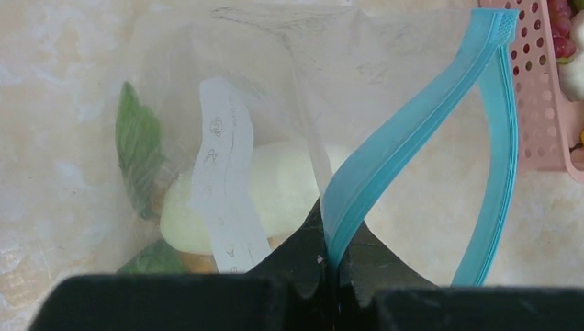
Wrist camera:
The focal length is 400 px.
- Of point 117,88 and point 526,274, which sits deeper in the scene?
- point 526,274
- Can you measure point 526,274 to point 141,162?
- 363 millimeters
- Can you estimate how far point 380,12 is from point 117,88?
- 230 millimeters
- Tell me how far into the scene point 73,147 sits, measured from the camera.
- 299 millimeters
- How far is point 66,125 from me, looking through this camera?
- 299 millimeters
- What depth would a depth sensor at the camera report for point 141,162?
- 309 millimeters
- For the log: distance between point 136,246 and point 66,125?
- 100 millimeters
